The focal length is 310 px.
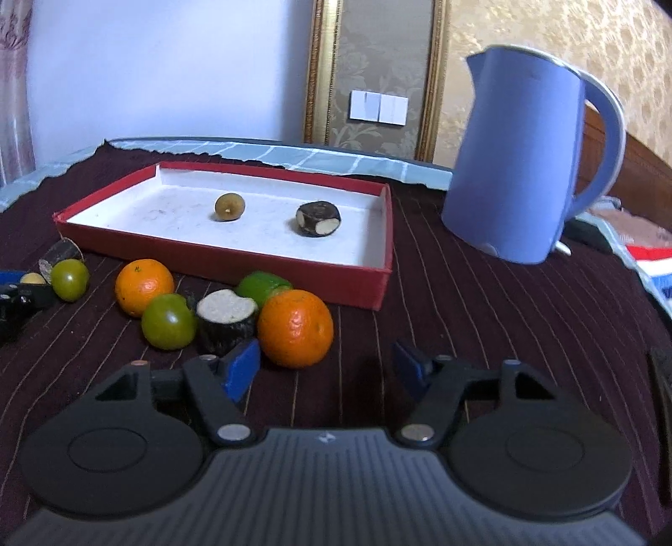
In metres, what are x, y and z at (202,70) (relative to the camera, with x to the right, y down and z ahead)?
(-0.407, -0.647, 0.835)

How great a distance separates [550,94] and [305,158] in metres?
0.436

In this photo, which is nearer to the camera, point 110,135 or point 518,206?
point 518,206

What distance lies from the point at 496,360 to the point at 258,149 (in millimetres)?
579

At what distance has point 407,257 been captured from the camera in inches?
11.02

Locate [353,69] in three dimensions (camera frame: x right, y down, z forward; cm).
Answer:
(8.1, -57.4, 78.6)

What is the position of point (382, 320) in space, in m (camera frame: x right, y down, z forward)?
(0.038, 0.036, 0.205)

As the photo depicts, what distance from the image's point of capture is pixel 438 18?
681 millimetres

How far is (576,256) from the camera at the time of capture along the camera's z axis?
1.053 ft

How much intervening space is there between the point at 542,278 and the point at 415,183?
9.49 inches

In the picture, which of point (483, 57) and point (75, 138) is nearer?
point (483, 57)

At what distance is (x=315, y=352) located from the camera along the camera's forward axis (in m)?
0.153

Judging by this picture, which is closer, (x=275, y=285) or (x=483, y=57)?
(x=275, y=285)

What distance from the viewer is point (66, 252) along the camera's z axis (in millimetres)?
198

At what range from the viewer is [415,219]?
35.8cm

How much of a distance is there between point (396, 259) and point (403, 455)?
233 millimetres

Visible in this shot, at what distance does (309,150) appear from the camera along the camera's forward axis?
23.66 inches

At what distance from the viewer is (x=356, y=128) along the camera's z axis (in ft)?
2.888

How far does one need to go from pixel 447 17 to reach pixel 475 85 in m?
0.701

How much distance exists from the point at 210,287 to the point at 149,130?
1025 mm

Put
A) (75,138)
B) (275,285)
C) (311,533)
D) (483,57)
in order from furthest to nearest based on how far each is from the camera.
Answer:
(75,138) > (483,57) > (275,285) > (311,533)

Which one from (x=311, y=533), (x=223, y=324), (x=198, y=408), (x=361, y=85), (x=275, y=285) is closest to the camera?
(x=311, y=533)

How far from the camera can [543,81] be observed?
20.8 centimetres
